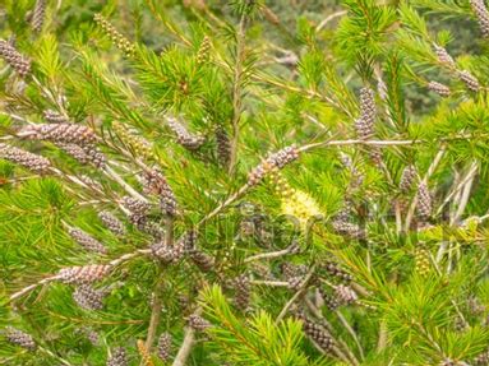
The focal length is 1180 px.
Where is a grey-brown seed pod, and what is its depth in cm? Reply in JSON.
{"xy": [60, 134], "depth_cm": 87.0}
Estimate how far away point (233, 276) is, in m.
1.006
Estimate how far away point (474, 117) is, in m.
0.926
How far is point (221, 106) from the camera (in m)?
0.960
